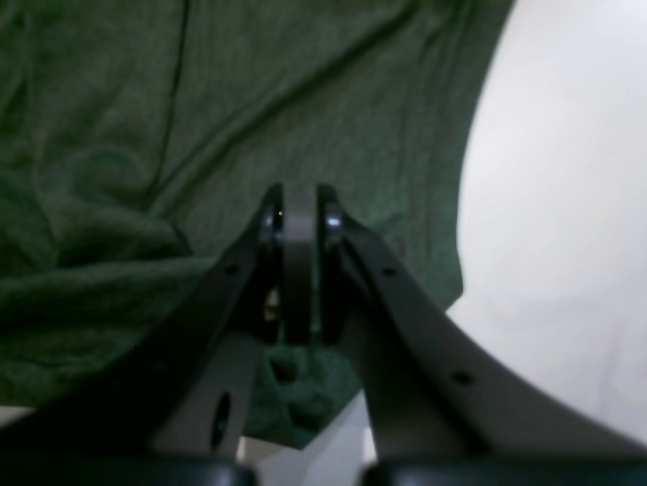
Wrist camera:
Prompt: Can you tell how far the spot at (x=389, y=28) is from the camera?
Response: approximately 17.1 centimeters

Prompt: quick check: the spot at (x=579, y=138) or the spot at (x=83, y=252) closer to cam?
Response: the spot at (x=83, y=252)

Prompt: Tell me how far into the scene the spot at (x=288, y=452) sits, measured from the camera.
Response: approximately 19.7 centimeters

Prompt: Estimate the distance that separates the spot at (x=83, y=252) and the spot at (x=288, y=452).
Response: approximately 14.4 centimeters

